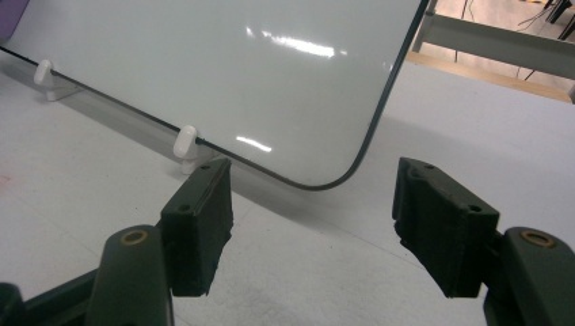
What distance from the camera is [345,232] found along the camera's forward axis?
0.626 feet

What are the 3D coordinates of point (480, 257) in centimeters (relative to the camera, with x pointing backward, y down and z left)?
(-6.9, 2.2, -4.6)

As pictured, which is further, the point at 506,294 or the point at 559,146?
the point at 559,146

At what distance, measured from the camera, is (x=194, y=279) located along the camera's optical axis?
71 millimetres

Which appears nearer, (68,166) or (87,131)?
(68,166)

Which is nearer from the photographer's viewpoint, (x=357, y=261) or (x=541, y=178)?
(x=357, y=261)

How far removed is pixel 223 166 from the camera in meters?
0.10

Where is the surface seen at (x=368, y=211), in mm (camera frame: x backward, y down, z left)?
(-205, 34, -56)

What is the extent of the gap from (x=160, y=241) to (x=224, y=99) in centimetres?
14.7

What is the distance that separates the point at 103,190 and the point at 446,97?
1.129 feet

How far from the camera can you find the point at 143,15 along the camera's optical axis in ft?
0.74

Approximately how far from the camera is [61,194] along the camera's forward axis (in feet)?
0.64

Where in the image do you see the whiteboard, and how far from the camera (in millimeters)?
(224, 61), 201 millimeters

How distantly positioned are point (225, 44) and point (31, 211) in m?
0.16

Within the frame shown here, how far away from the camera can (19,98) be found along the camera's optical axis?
272 millimetres

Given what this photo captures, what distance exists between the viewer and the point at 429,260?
8.1cm

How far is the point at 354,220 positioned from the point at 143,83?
7.32 inches

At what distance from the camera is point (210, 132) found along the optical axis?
20.2cm
